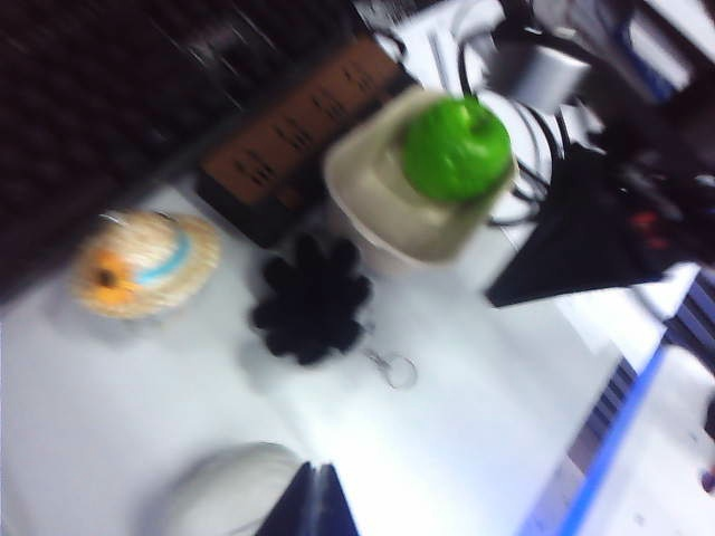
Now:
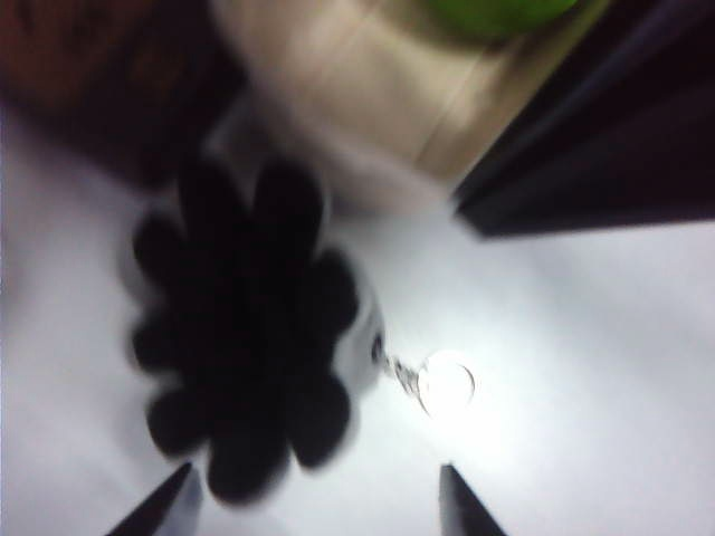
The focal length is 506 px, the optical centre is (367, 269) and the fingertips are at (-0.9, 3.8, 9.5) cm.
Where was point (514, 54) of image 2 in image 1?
[455, 210]
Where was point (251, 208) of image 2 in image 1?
[329, 257]
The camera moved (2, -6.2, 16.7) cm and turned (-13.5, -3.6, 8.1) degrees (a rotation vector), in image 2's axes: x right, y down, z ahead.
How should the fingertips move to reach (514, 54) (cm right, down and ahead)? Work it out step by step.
Same point in image 1: (455, 210)
Lens distortion: small
With the camera's turn undone = (455, 210) rotated by (13.5, 3.6, -8.1) degrees = (476, 67)
Disparity in x = 476 - 514 = -38 px
Pixels from centre = 476 - 367 = 109 px
Depth = (focal length * move right - pixels from centre * move ahead) / disparity = (506 * 2 - 109 * 16.7) / (-38) = (1012 - 1820.3) / (-38) = -808.3 / (-38) = 21.3 cm
Right of the camera = (x - centre x) * depth / focal length = (514 - 367) * 21.3 / 506 = 6.2 cm
Down from the camera = (y - centre y) * depth / focal length = (54 - 269) * 21.3 / 506 = -9.1 cm
Offset = (right, down, depth) - fingertips = (6.2, -9.1, 21.3) - (-0.9, 3.8, 9.5) = (7.1, -12.9, 11.8) cm
If I closed now, would that point be between the fingertips? no
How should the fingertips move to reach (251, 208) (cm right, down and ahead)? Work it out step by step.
Same point in image 1: (329, 257)
Lens distortion: small
With the camera's turn undone = (329, 257) rotated by (13.5, 3.6, -8.1) degrees = (350, 139)
Disparity in x = 350 - 251 = 99 px
Pixels from centre = 350 - 367 = -17 px
Depth = (focal length * move right - pixels from centre * move ahead) / disparity = (506 * 2 - (-17) * 16.7) / 99 = (1012 - (-283.9)) / 99 = 1295.9 / 99 = 13.1 cm
Right of the camera = (x - centre x) * depth / focal length = (251 - 367) * 13.1 / 506 = -3.0 cm
Down from the camera = (y - centre y) * depth / focal length = (208 - 269) * 13.1 / 506 = -1.6 cm
Offset = (right, down, depth) - fingertips = (-3.0, -1.6, 13.1) - (-0.9, 3.8, 9.5) = (-2.1, -5.4, 3.6) cm
If I closed now, would that point be between the fingertips? no
